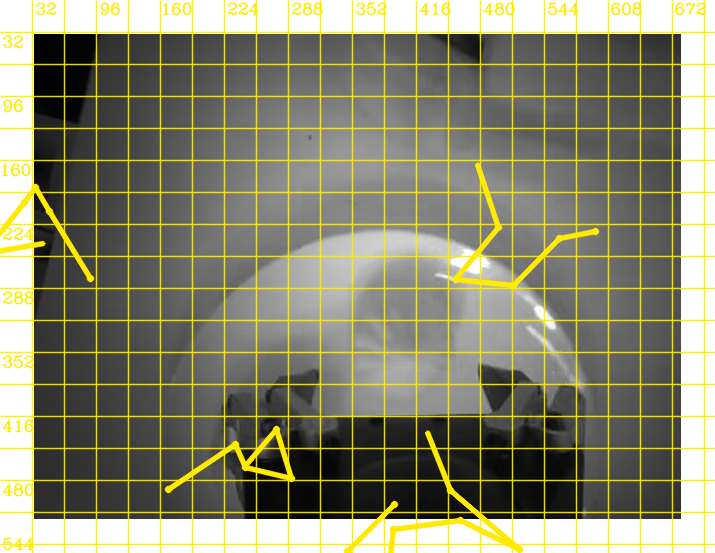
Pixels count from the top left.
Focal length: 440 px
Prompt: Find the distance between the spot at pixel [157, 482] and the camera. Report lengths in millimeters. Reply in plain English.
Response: 297 millimetres.

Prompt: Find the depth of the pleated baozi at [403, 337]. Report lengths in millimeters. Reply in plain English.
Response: I'd say 296 millimetres.

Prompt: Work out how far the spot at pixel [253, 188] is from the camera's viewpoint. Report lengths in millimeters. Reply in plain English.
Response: The spot at pixel [253, 188] sits about 333 millimetres away.

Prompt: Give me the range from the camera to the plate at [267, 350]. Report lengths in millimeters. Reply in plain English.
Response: 319 millimetres or so.

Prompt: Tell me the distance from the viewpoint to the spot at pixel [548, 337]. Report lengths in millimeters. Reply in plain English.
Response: 322 millimetres.

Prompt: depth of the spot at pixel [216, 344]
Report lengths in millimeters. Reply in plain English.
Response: The depth is 307 millimetres.

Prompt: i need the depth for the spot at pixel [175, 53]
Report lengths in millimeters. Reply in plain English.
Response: 333 millimetres or so.

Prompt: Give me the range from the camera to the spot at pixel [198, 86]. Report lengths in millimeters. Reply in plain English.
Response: Roughly 333 millimetres.

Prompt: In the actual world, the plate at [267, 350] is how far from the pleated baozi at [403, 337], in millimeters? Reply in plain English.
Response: Approximately 100 millimetres.

